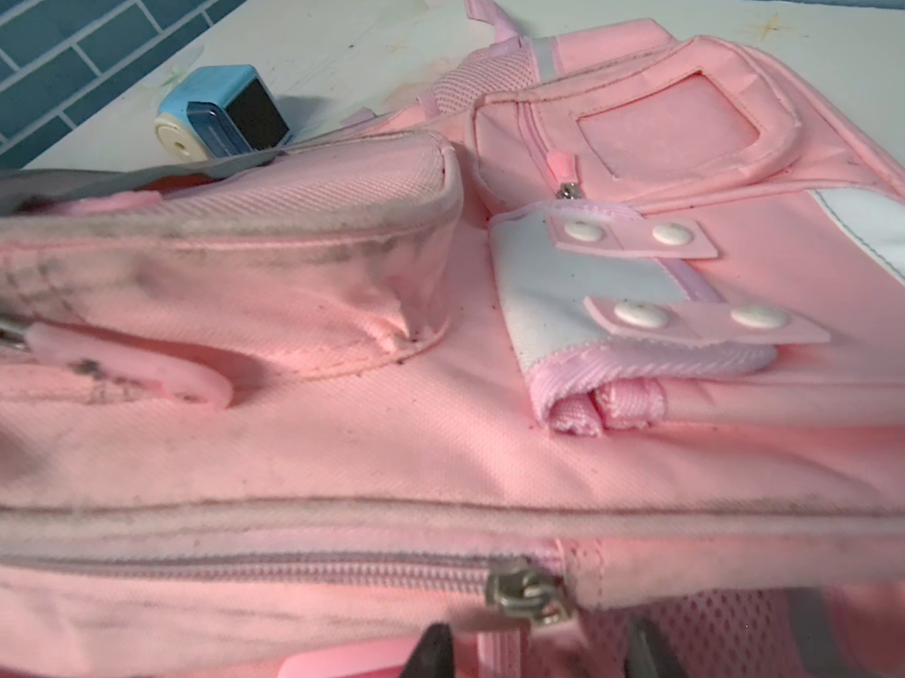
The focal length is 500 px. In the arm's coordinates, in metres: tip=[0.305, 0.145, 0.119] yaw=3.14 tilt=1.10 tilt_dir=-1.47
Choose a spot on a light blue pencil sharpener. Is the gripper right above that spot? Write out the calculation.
Light blue pencil sharpener: at (217, 117)
Going straight down, the gripper lands at: (529, 640)
Offset right in the picture ≈ -0.257 m
Offset up in the picture ≈ 0.349 m
Picture right, in the arm's axes = (cos(yaw), sin(yaw)) = (cos(3.14), sin(3.14)) = (-1.000, 0.002)
Picture up, in the arm's axes = (-sin(yaw), cos(yaw)) = (-0.002, -1.000)
Move = offset right · picture right + offset up · picture up = -0.257 · (-1.000, 0.002) + 0.349 · (-0.002, -1.000) = (0.256, -0.350) m
New position = tip + move = (0.305, 0.145) + (0.256, -0.350) = (0.561, -0.205) m
Length of the move = √(0.256² + (-0.350)²) = 0.434 m
Lined up (within 0.02 m)? 0.434 ≥ 0.02, so no
